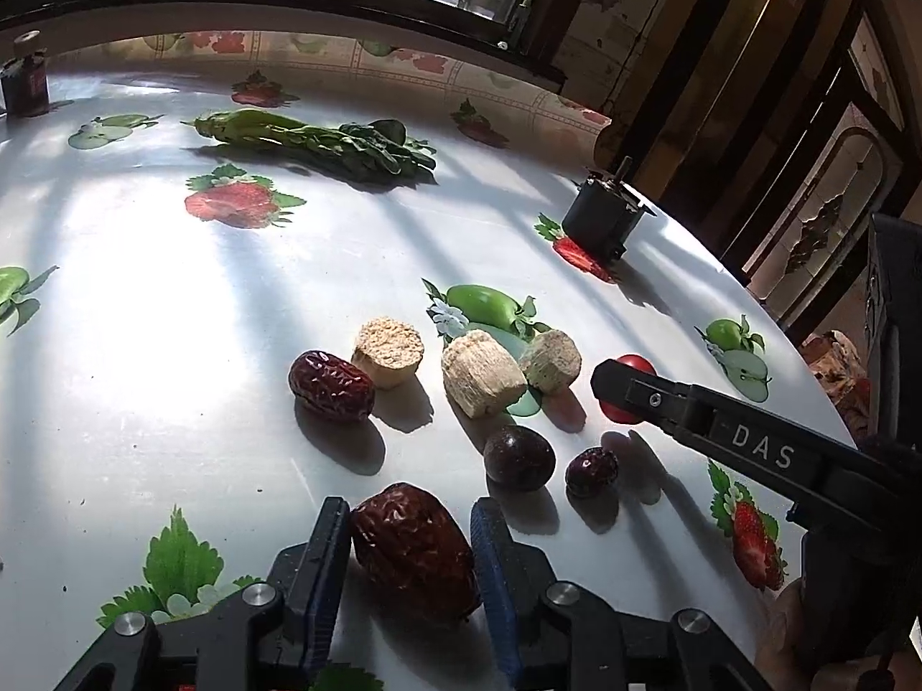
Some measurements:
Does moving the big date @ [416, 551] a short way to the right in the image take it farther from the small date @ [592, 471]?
no
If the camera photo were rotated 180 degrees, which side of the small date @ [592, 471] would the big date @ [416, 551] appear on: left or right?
right
